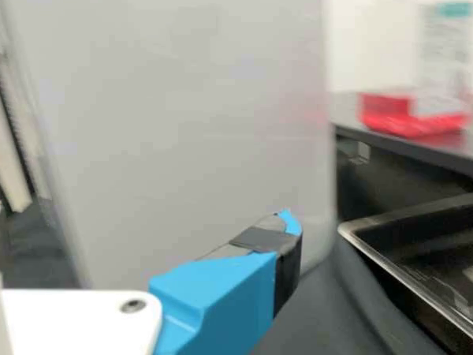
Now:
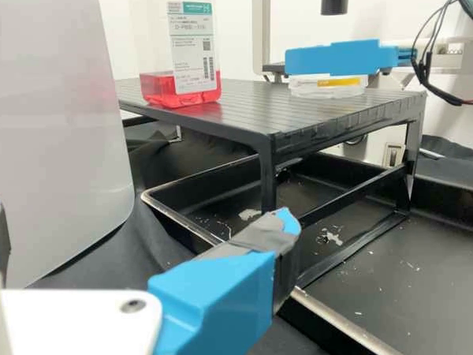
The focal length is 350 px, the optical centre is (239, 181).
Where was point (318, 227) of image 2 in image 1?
out of view
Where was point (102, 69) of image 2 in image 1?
[319, 90]
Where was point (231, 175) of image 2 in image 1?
[453, 217]
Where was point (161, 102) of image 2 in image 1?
[386, 125]
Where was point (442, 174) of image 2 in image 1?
out of view
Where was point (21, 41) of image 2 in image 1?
[253, 64]
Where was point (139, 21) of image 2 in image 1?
[370, 32]
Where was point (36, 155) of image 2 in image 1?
[250, 181]
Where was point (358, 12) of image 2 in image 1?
out of view
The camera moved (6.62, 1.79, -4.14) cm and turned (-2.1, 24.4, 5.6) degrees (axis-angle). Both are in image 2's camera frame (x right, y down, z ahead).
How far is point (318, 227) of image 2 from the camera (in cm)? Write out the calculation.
Match in image 1: out of view, so can't triangulate
Depth ≈ 41.4 cm
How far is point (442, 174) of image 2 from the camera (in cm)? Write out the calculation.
Match in image 1: out of view, so can't triangulate
Depth ≈ 53.9 cm
